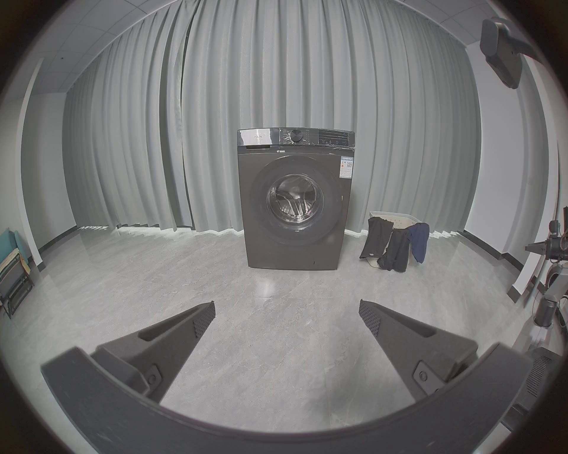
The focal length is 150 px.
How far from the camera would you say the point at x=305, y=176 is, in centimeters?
75.1 centimeters
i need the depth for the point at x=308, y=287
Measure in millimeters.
862 millimeters
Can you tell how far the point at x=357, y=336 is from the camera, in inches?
21.9 inches
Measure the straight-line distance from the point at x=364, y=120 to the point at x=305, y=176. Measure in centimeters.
93.9 centimeters
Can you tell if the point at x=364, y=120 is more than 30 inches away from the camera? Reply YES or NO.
YES
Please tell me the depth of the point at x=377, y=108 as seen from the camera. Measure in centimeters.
98.0 centimeters
